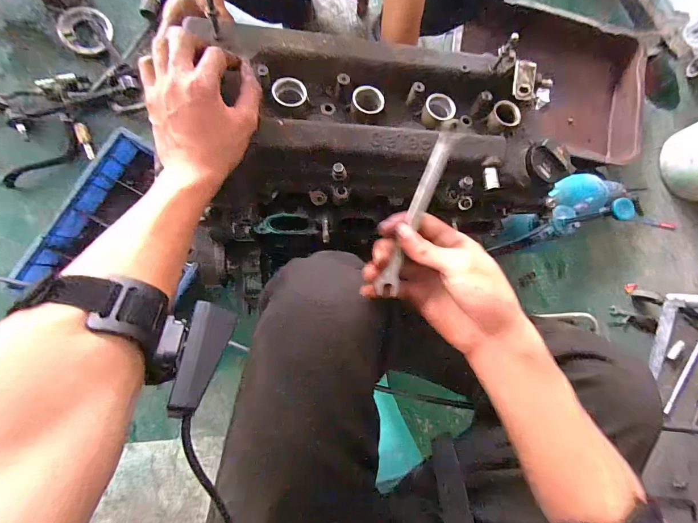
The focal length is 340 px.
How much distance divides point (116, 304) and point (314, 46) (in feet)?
1.065

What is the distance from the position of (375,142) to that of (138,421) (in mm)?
847

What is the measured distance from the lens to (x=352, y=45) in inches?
14.54

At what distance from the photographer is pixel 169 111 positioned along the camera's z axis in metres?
0.288

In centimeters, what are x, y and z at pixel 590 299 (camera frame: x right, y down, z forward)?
(76.6, 11.8, 102.9)

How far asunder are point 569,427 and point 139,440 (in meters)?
0.926

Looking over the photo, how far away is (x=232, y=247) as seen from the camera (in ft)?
1.586

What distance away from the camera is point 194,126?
288 mm

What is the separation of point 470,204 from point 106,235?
0.383m

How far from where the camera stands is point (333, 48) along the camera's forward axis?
0.367 metres

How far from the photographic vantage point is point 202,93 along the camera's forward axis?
0.924 ft

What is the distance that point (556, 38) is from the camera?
1003 millimetres

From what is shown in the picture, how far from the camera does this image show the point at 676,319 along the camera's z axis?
0.923 meters

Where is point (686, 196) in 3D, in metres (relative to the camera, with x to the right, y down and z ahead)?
(1.127, -0.219, 1.063)

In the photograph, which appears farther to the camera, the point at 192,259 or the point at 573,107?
the point at 573,107

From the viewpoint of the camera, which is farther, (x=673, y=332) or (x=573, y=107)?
(x=573, y=107)

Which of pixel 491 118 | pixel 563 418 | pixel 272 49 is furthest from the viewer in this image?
pixel 491 118

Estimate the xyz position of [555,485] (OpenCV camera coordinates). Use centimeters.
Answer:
(15.5, 16.8, 24.8)

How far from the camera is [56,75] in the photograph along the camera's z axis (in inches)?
33.29

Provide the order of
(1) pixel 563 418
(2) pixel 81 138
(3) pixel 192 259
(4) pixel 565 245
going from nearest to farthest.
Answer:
(1) pixel 563 418 < (3) pixel 192 259 < (2) pixel 81 138 < (4) pixel 565 245

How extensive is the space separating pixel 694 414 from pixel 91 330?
4.605ft

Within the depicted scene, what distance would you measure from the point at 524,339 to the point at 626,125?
1176 millimetres

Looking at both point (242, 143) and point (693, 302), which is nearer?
point (242, 143)
